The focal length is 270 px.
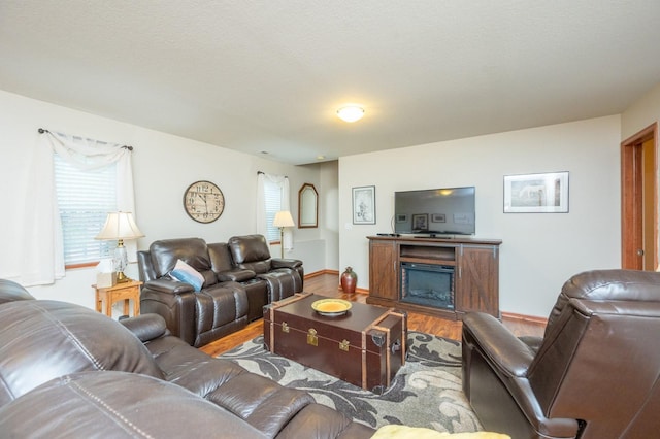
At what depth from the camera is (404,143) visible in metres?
4.22

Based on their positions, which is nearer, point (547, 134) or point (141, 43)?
point (141, 43)

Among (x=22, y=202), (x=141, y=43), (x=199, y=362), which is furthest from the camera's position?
(x=22, y=202)

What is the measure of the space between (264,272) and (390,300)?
1.91 metres

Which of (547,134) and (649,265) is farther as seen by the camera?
(547,134)

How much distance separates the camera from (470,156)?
154 inches

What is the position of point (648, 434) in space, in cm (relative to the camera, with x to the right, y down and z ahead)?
(118, 80, 101)

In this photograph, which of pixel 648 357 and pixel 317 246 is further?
pixel 317 246

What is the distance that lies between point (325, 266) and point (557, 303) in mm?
5645

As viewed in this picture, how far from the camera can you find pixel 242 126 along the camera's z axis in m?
3.36

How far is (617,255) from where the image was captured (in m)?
3.12

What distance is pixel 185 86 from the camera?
2.34 meters

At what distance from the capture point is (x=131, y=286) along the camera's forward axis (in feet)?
9.12

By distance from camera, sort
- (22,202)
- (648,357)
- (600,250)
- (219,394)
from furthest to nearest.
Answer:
1. (600,250)
2. (22,202)
3. (219,394)
4. (648,357)

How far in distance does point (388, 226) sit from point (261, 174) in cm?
247

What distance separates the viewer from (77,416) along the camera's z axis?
1.23 ft

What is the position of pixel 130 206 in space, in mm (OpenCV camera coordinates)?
(-2383, -154, 3246)

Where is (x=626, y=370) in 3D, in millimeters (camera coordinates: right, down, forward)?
(1007, 513, 923)

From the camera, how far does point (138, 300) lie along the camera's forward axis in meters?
2.85

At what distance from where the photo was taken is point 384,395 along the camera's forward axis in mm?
1938

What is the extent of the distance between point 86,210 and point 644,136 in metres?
5.81

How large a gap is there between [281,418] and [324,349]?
1.15m

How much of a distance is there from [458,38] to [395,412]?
244 cm
